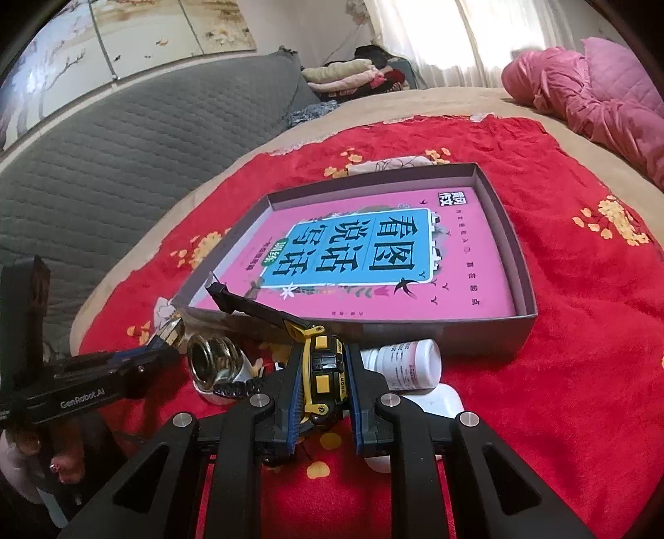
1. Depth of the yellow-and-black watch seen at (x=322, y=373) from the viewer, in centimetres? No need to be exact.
About 10 centimetres from the camera.
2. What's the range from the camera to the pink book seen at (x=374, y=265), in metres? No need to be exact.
It's about 0.21 metres away.
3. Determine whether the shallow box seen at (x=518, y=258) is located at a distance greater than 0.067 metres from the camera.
yes
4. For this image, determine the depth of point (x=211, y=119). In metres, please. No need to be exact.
Its depth is about 0.84 metres.
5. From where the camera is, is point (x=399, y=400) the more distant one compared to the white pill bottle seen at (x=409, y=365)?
no
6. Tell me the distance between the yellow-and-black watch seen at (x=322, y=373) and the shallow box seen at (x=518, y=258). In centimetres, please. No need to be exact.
I get 14 centimetres.
